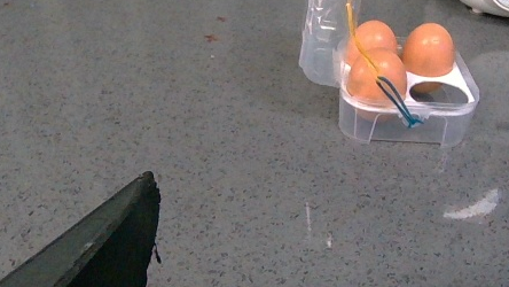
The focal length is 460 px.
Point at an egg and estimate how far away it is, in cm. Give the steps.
Position in the image: (428, 54)
Opposite edges: (428, 23), (428, 76)
Size in the image = 76 - 23 = 53 px
True size ≈ 4.3 cm
Depth = focal length × true size / size in the image = 460 × 4.3 / 53 = 37.3 cm
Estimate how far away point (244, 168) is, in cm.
30.3
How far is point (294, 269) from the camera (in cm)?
23.8
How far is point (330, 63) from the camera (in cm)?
33.3
